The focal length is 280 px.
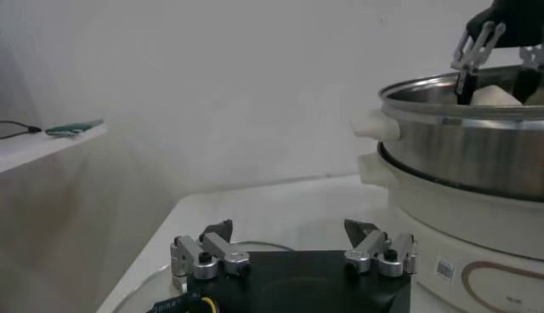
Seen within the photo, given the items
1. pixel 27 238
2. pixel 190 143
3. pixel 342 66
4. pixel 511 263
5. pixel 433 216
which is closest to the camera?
pixel 511 263

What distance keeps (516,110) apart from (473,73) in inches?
6.35

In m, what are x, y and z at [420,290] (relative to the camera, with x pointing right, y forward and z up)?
(0.169, 0.321, -0.152)

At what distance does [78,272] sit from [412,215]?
35.91 inches

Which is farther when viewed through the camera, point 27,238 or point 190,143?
point 27,238

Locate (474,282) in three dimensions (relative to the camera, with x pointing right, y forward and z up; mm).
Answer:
(185, 255, -114)

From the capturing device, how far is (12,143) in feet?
1.56

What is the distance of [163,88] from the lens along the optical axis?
0.61m

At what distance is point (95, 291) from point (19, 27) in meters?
0.71

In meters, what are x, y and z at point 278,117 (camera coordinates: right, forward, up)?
(0.008, 0.625, 0.092)

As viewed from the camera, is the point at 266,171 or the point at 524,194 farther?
the point at 266,171

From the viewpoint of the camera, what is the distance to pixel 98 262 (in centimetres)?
78.4

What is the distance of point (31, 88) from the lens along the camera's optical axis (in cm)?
62.4

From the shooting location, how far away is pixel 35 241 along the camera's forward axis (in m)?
0.77

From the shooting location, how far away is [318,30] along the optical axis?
1.838 ft

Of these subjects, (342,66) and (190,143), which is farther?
(190,143)

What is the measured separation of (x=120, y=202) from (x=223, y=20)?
1.685 feet

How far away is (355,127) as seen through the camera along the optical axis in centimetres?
31.5

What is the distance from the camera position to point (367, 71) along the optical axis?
583mm

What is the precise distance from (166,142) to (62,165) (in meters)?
0.28

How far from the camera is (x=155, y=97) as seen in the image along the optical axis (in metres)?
0.62

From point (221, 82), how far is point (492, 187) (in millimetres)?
517

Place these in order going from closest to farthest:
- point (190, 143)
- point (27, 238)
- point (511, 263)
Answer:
point (511, 263) → point (190, 143) → point (27, 238)
